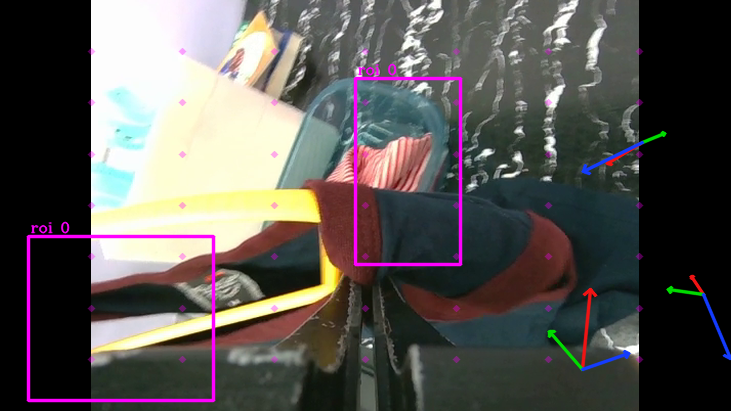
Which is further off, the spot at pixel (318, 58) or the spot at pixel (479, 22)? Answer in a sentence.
Looking at the spot at pixel (318, 58) and the spot at pixel (479, 22), the one further back is the spot at pixel (318, 58).
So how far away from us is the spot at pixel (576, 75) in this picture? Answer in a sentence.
The range from the camera to the spot at pixel (576, 75) is 461 millimetres.
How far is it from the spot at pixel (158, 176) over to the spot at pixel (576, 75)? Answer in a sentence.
Between the spot at pixel (158, 176) and the spot at pixel (576, 75), the distance is 513 millimetres.
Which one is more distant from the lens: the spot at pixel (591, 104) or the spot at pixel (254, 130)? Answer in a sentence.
When the spot at pixel (591, 104) and the spot at pixel (254, 130) are compared by camera distance, the farther is the spot at pixel (254, 130).
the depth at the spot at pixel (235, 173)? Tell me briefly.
The depth of the spot at pixel (235, 173) is 572 millimetres.
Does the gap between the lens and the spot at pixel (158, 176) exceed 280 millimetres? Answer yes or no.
Yes
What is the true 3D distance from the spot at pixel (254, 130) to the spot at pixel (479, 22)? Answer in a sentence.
distance from the spot at pixel (254, 130) to the spot at pixel (479, 22) is roughly 345 millimetres
